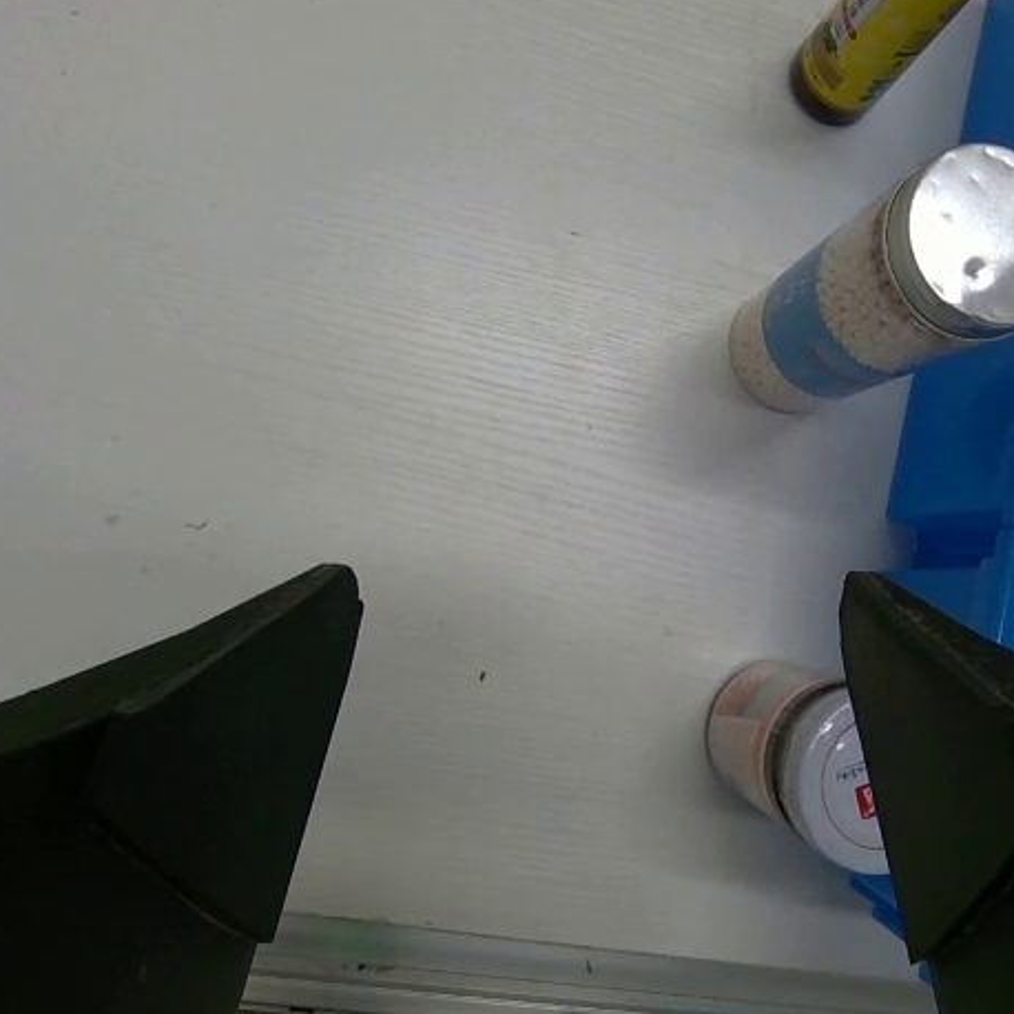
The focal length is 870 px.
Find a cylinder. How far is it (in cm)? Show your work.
Position in the image: (959, 260)
Opposite edges: (862, 214), (934, 357)
Size in pixels = √((934 - 862)² + (357 - 214)²) = 160 px
True size ≈ 5.0 cm
Depth = focal length × true size / size in pixels = 870 × 5.0 / 160 = 27.2 cm
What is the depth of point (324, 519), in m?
0.35
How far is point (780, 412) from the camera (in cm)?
39.6
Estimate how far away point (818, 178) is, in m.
0.41
